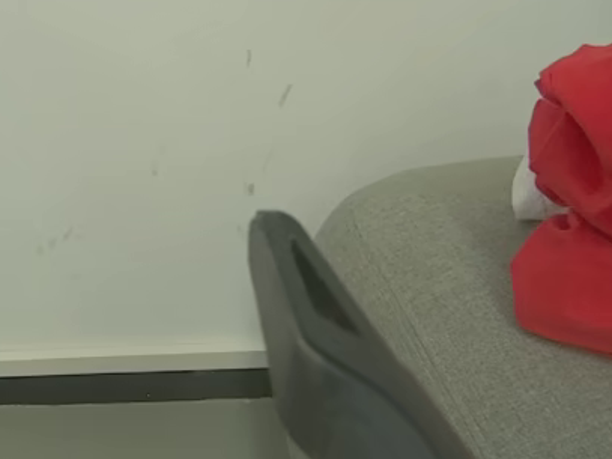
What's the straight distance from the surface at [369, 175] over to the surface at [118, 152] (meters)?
0.236 meters.
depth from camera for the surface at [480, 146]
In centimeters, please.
71.9 centimeters.
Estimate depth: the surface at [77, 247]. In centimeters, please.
69.7 centimeters.
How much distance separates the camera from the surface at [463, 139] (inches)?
28.1 inches.
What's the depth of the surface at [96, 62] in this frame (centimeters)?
61.9 centimeters.
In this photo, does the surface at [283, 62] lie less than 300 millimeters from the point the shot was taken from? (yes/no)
No.
